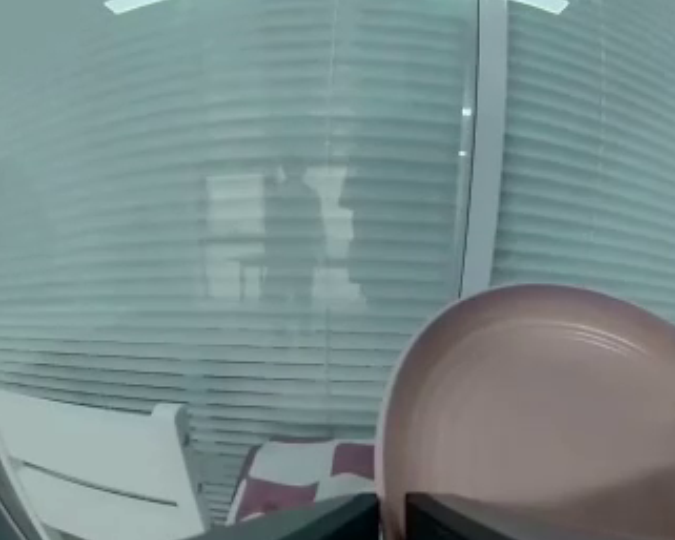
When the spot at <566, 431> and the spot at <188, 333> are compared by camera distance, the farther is the spot at <188, 333>.
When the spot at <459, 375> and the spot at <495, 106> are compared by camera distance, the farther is the spot at <495, 106>.
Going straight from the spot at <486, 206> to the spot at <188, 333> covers 37 centimeters.
